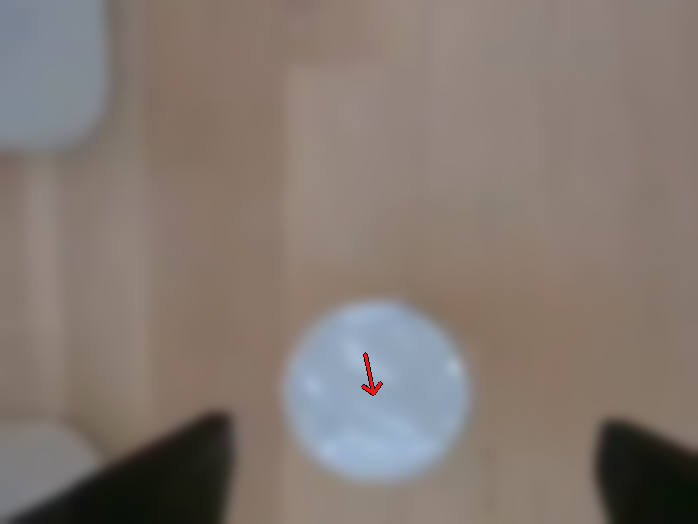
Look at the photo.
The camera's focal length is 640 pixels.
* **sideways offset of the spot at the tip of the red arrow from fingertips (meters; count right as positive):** -0.007
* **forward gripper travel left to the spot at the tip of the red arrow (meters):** 0.045
